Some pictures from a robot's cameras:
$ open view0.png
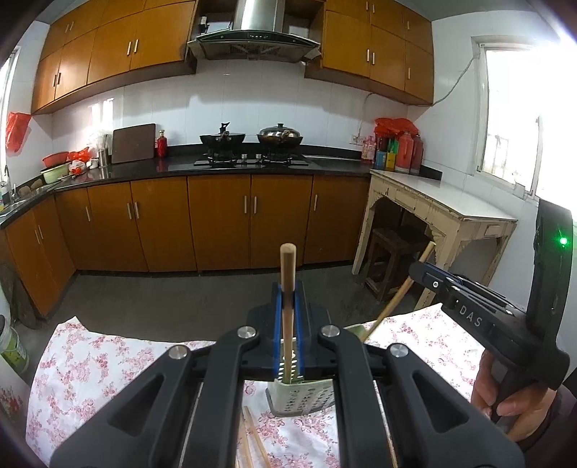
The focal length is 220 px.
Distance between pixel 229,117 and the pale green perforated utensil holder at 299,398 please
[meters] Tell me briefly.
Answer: That's roughly 1.80 metres.
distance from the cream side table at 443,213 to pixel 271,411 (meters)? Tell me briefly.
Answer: I get 0.95 metres.
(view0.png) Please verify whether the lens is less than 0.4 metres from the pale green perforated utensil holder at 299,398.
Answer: yes
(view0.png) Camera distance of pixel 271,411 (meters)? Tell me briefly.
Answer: Somewhere near 0.26 metres.
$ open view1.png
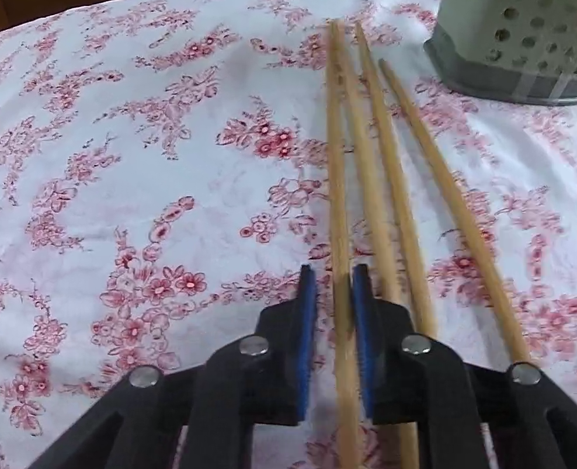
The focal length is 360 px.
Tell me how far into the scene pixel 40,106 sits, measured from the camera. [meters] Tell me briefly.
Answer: Estimated at 0.19 metres.
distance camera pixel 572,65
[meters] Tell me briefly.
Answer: Maybe 0.15 metres.
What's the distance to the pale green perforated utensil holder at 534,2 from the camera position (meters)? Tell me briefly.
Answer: 0.12 metres or so.
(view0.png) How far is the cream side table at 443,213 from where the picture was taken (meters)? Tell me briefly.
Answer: It's roughly 0.78 metres from the lens.
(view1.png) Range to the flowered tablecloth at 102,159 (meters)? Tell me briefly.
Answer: It's roughly 0.17 metres from the lens.
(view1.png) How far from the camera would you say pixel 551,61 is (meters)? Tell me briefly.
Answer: Approximately 0.15 metres.
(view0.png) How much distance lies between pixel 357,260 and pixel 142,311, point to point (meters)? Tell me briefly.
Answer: Just about 1.54 metres.
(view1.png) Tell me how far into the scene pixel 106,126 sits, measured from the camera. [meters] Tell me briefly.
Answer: The camera is 0.18 metres from pixel 106,126.
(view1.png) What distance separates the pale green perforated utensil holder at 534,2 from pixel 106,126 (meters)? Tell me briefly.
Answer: My estimate is 0.24 metres.
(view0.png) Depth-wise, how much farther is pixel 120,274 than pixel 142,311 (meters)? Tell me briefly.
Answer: Close to 0.25 metres.
